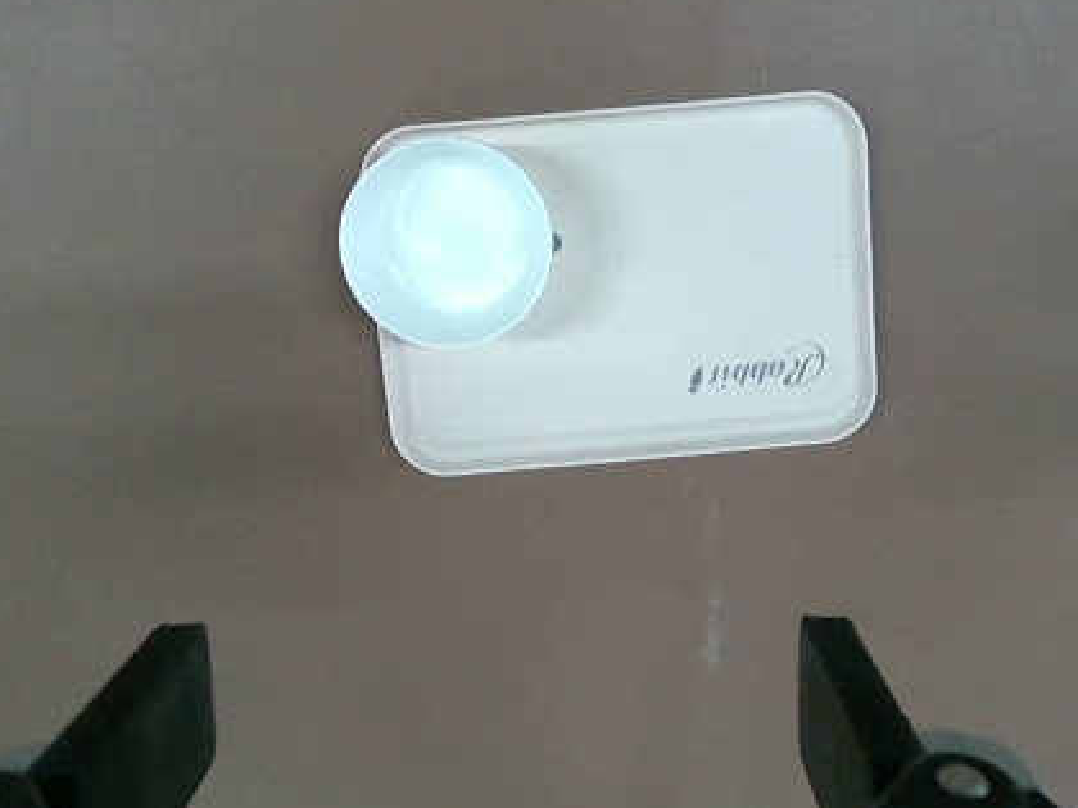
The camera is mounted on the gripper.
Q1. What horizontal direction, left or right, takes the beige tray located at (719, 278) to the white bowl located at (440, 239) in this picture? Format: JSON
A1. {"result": "left"}

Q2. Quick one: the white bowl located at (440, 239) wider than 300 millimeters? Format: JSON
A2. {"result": false}

